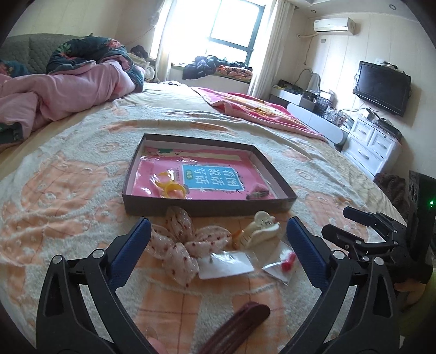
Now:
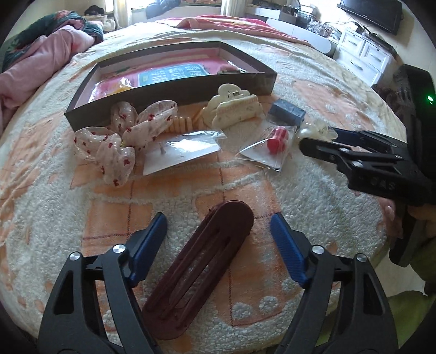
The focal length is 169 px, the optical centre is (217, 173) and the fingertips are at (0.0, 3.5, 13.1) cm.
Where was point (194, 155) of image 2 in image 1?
[236, 271]
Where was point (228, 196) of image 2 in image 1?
[253, 297]
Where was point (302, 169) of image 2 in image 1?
[300, 279]
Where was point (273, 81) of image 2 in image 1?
[293, 203]
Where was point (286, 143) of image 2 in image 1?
[294, 265]
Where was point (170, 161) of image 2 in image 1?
[220, 272]
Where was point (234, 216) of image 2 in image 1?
[258, 311]
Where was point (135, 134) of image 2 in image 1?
[198, 249]
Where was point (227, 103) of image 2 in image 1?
[260, 231]
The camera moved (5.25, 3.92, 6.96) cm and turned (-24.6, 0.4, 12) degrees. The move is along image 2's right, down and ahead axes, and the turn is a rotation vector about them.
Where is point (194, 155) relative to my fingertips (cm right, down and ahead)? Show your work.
Same point in image 1: (236, 271)
Lens distortion: too large to triangulate
Depth by eye ≈ 12.8 cm
Right of the camera = (x - centre x) * depth / focal length = (194 - 217) * 12.8 / 169 = -1.7 cm
Down from the camera = (y - centre y) * depth / focal length = (155 - 173) * 12.8 / 169 = -1.4 cm
From the fingertips = (right, down, depth) - fingertips = (-1.7, -1.4, 12.8) - (0.0, 3.5, 13.1) = (-1.7, -4.9, -0.3) cm
Between the fingers? no
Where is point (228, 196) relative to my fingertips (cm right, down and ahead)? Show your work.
Same point in image 1: (253, 297)
Lens distortion: too large to triangulate
Depth by eye ≈ 12.7 cm
Right of the camera = (x - centre x) * depth / focal length = (228 - 217) * 12.7 / 169 = 0.8 cm
Down from the camera = (y - centre y) * depth / focal length = (196 - 173) * 12.7 / 169 = 1.7 cm
From the fingertips = (right, down, depth) - fingertips = (0.8, 1.7, 12.7) - (0.0, 3.5, 13.1) = (0.8, -1.8, -0.4) cm
Between the fingers? maybe
